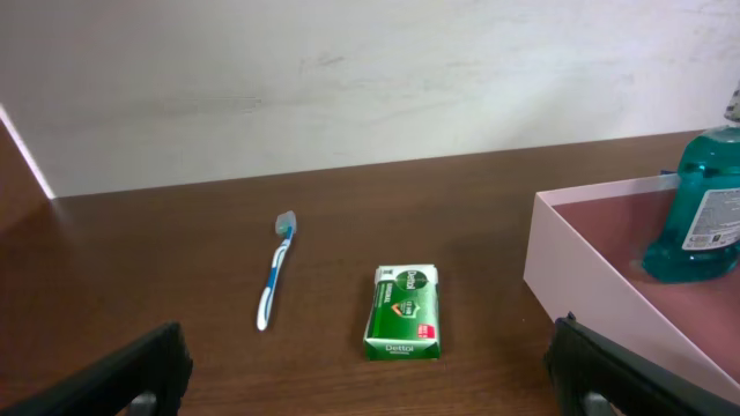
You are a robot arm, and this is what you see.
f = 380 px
What is the direct line distance between the green packet at (401, 331) and the toothbrush at (286, 223)? Give it in centimetres. Round it. Leave out the unit. 24
check: width of the green packet < 2 centimetres? Answer yes or no. No
